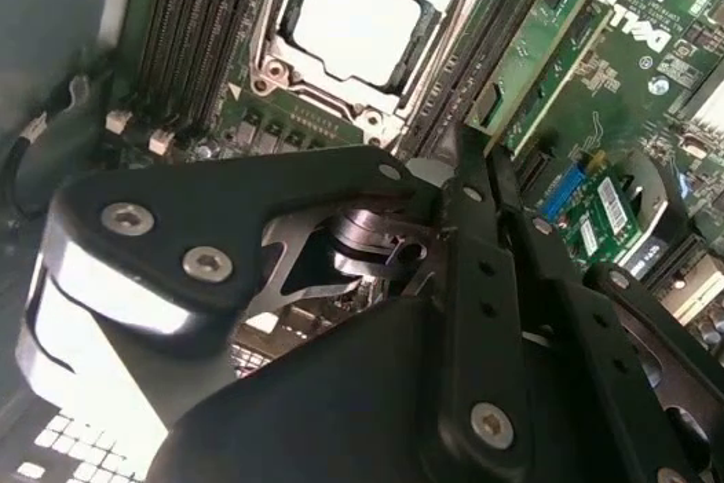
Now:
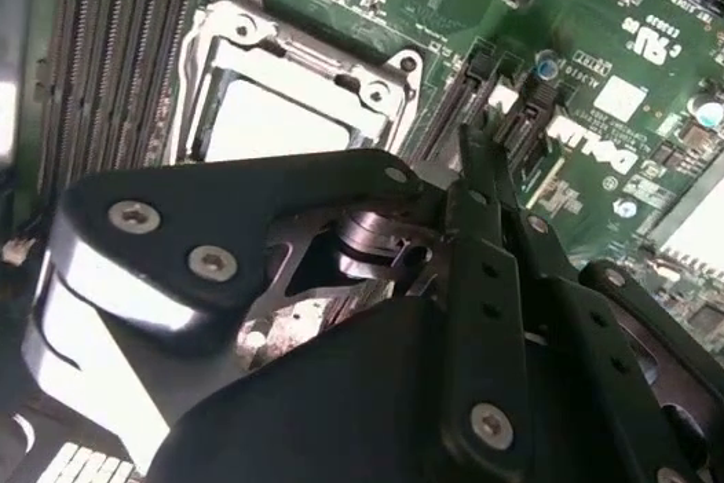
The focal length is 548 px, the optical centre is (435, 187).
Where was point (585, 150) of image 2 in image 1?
[625, 29]
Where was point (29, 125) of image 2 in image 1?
[137, 7]
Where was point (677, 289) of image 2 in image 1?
[703, 170]
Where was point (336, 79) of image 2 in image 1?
out of view
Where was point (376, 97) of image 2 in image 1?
out of view
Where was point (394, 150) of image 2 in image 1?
[458, 27]
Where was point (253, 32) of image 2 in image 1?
out of view
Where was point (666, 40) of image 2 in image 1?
out of view
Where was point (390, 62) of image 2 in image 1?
out of view
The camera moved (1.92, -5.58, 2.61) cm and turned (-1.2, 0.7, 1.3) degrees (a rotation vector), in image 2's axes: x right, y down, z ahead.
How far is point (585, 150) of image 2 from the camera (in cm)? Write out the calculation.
In image 1: (625, 29)
Lens distortion: small
Without the rotation = (625, 29) rotated by (1.2, -0.7, -1.3) degrees = (615, 13)
Disparity in y = 13 - 150 = -137 px
Pixels from centre = 13 - 187 = -174 px
Depth = (focal length * move down - pixels from centre * move ahead) / disparity = (548 * (-5.58) - (-174) * 2.61) / (-137) = (-3057.84 - (-454.14)) / (-137) = -2603.7 / (-137) = 19.0 cm
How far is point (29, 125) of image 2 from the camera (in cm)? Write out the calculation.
In image 1: (137, 7)
Lens distortion: small
Without the rotation = (137, 7) rotated by (1.2, -0.7, -1.3) degrees = (122, 0)
Disparity in y = 0 - 125 = -125 px
Pixels from centre = 0 - 187 = -187 px
Depth = (focal length * move down - pixels from centre * move ahead) / disparity = (548 * (-5.58) - (-187) * 2.61) / (-125) = (-3057.84 - (-488.07)) / (-125) = -2569.77 / (-125) = 20.6 cm
